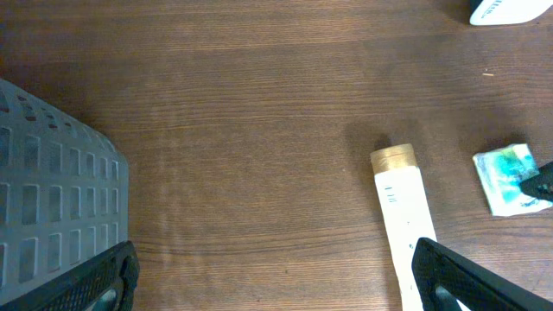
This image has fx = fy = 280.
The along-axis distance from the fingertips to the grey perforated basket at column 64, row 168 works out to 12.3cm.
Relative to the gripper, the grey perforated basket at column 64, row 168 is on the left.
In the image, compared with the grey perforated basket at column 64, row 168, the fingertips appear lower.
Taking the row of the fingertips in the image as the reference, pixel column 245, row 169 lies above it.
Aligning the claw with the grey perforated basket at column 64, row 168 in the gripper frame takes 17.0cm to the left and 3.4cm down.
